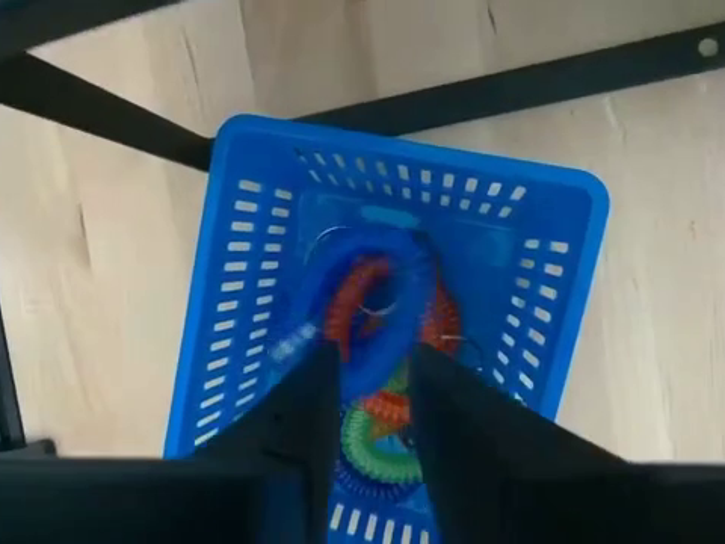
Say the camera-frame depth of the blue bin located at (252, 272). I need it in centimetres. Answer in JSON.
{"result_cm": 18.0}

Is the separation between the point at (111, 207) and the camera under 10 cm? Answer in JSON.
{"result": false}

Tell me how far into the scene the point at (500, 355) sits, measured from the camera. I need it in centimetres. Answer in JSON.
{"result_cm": 18.9}

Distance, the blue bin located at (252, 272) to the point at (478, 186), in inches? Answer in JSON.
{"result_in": 3.3}

